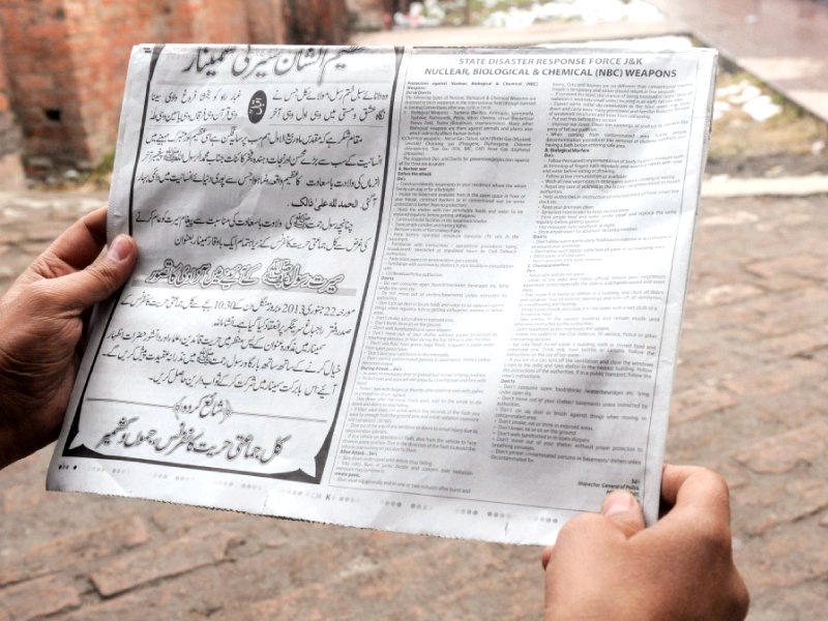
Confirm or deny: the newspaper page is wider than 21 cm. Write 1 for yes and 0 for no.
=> 1
